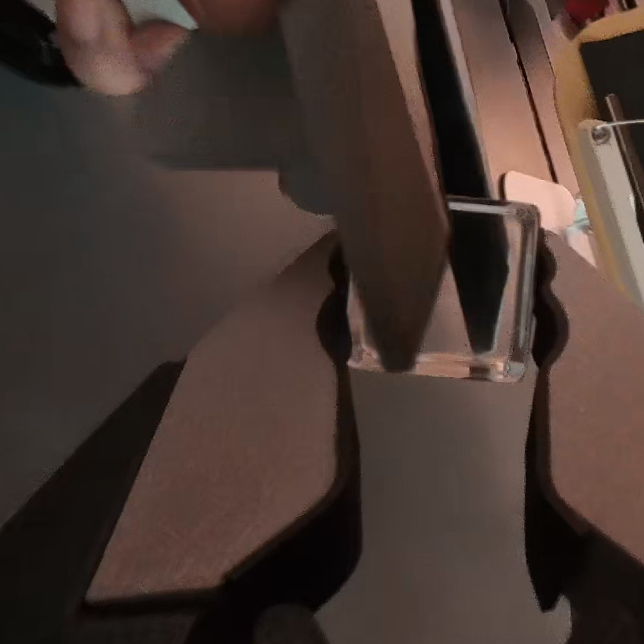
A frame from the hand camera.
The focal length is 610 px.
The estimated depth of the spot at pixel (483, 266) from the camera is 117mm.
The spot at pixel (180, 325) has a depth from the camera of 210mm.
In this image, the depth of the spot at pixel (510, 359) is roughly 116mm.
Compared with the spot at pixel (450, 337), the spot at pixel (458, 525) is farther from the lens by 170mm.
The depth of the spot at pixel (572, 374) is 87mm.
